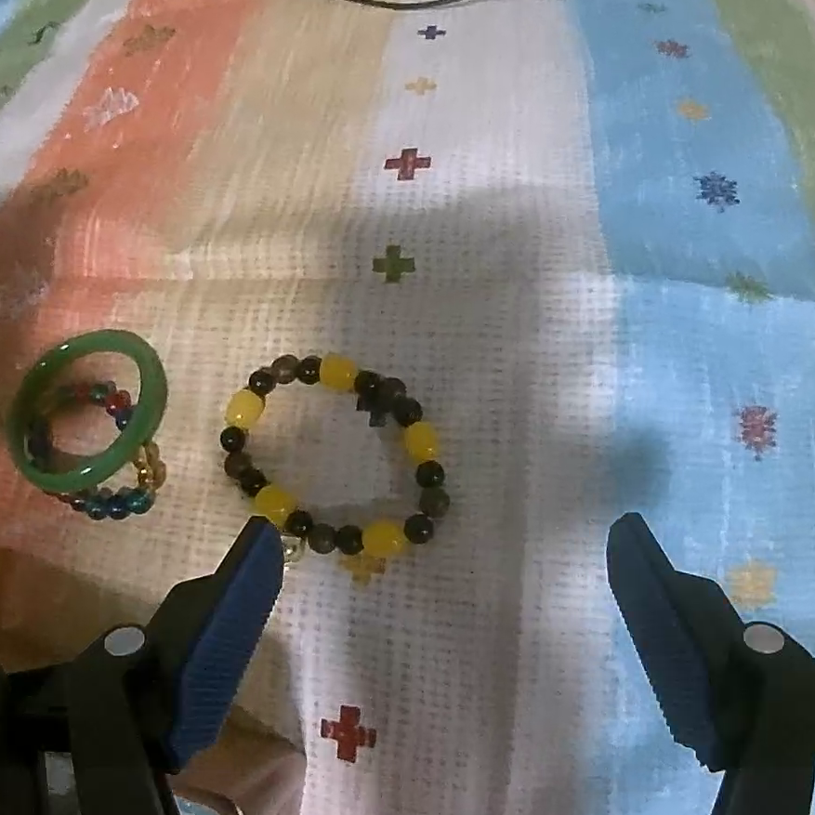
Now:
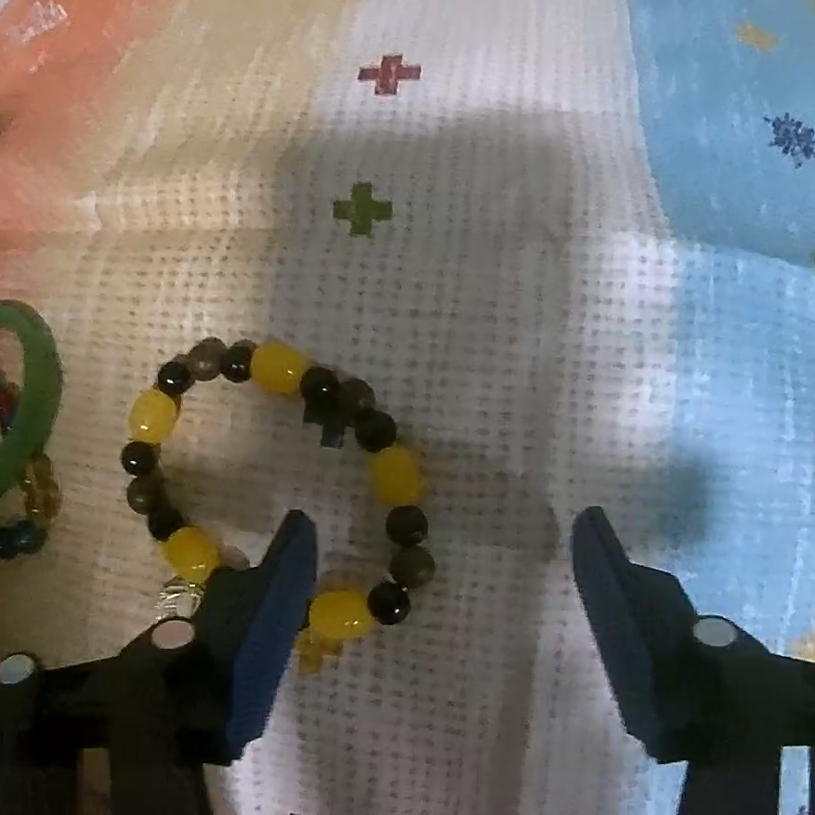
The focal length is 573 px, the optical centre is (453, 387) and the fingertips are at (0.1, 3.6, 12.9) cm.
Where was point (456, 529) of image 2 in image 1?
[463, 478]
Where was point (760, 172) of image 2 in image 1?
[688, 220]
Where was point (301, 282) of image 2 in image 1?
[351, 316]
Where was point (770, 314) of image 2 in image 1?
[688, 323]
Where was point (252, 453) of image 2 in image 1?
[318, 432]
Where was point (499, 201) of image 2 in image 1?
[489, 255]
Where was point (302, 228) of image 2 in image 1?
[351, 278]
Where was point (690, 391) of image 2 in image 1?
[628, 379]
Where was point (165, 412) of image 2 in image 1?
[254, 406]
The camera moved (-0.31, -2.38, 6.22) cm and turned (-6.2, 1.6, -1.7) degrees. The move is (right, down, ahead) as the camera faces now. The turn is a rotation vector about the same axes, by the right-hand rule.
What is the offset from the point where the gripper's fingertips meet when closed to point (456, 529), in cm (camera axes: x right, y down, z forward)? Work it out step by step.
In image 1: (463, 478)
Lens distortion: small
Without the rotation = (463, 478) rotated by (6.2, -1.6, 1.7) degrees = (445, 415)
Shift in y = 415 - 529 = -114 px
Pixels from centre = 415 - 387 = 28 px
Depth = (focal length * move down - pixels from centre * move ahead) / shift = (573 * (-2.38) - 28 * 6.22) / (-114) = (-1363.74 - 174.16) / (-114) = -1537.9 / (-114) = 13.5 cm
Right of the camera = (x - centre x) * depth / focal length = (456 - 453) * 13.5 / 573 = 0.1 cm
Down from the camera = (y - centre y) * depth / focal length = (529 - 387) * 13.5 / 573 = 3.3 cm
Offset = (right, down, depth) - fingertips = (0.1, 3.3, 13.5) - (0.1, 3.6, 12.9) = (0.0, -0.3, 0.6) cm
If I closed now, would that point be between the fingertips? maybe
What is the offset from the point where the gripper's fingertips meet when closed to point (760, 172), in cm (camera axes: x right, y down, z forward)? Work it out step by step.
In image 1: (688, 220)
Lens distortion: too large to triangulate
Estimated depth: about 16.1 cm
Right of the camera: about 10.2 cm
Down from the camera: about -7.2 cm
Offset = (right, down, depth) - fingertips = (10.2, -7.2, 16.1) - (0.1, 3.6, 12.9) = (10.1, -10.8, 3.2) cm
If I closed now, would that point be between the fingertips? no
